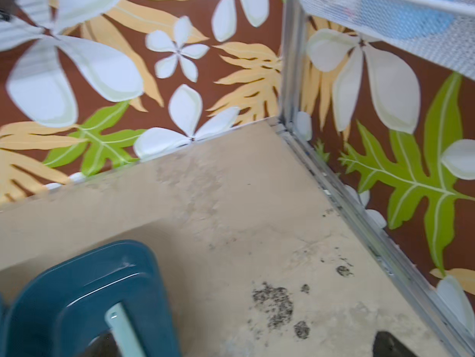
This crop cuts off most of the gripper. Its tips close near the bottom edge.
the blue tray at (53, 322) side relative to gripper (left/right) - left
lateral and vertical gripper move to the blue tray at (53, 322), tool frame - 23.7 cm left, 18.2 cm down
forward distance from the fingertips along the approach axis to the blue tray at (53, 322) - 16.1 cm
